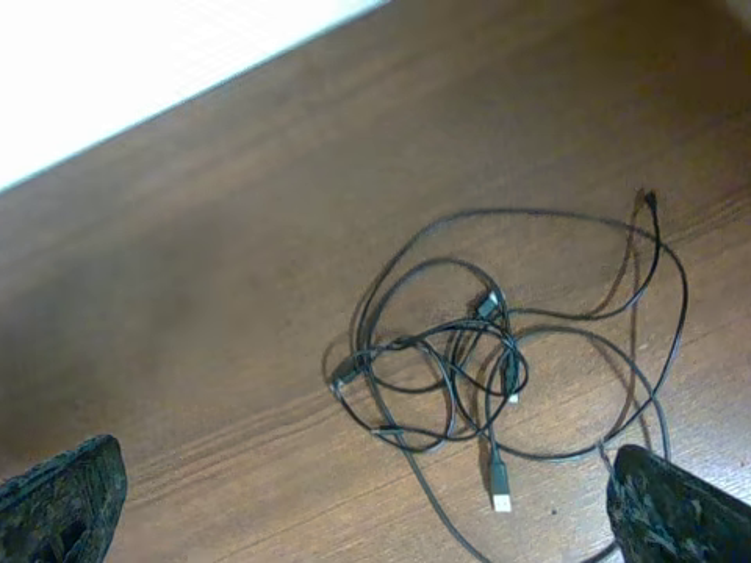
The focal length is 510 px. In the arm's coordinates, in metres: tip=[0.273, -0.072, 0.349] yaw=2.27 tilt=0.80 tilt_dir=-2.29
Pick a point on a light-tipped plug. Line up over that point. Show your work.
Light-tipped plug: at (499, 499)
Where the gripper would land: (439, 470)
Gap right in the image ~ 0.049 m
Gap up in the image ~ -0.021 m
Image right, in the arm's axes = (cos(yaw), sin(yaw)) = (cos(2.27), sin(2.27)) = (-0.644, 0.765)
Image up, in the arm's axes = (-sin(yaw), cos(yaw)) = (-0.765, -0.644)
Move = gap right * image right + gap up * image up = 0.049 * (-0.644, 0.765) + (-0.021) * (-0.765, -0.644) = (-0.015, 0.051) m
Goal = tip + move = (0.273, -0.072) + (-0.015, 0.051) = (0.258, -0.021) m
Length of the move = sqrt((-0.015)**2 + 0.051**2) = 0.053 m
Lined up already (within 0.02 m)? 0.053 >= 0.02, so no
